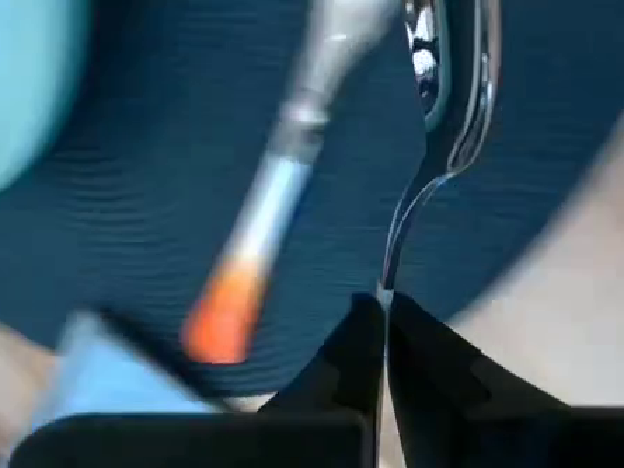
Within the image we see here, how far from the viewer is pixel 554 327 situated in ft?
0.445

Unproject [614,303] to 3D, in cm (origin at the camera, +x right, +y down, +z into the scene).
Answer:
(8.8, 2.0, 12.5)

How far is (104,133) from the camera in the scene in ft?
0.569

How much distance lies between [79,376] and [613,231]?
0.254 m

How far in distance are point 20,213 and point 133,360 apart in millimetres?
84

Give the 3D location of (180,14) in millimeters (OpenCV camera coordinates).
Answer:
(-40, -67, 141)

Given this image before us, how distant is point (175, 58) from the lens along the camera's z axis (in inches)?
5.83

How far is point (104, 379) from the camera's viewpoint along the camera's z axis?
238 millimetres

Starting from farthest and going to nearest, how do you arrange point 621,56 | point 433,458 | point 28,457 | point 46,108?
1. point 46,108
2. point 621,56
3. point 433,458
4. point 28,457

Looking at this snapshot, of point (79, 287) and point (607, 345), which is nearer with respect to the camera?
point (607, 345)

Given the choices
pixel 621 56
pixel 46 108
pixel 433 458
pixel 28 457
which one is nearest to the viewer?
pixel 28 457

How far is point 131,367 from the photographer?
22.5cm

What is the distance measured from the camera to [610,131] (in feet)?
0.358

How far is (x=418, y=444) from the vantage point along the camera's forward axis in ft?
0.246

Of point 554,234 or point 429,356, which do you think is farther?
point 554,234

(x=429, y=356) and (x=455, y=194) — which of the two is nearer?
(x=429, y=356)

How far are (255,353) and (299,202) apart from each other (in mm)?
74

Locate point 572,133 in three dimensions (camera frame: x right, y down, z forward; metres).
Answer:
(0.068, -0.026, 0.113)

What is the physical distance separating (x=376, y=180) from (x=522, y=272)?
0.053 meters

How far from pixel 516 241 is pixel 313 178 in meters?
0.066

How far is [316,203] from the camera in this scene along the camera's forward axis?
151 millimetres

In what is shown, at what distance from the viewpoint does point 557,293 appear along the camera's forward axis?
131 mm
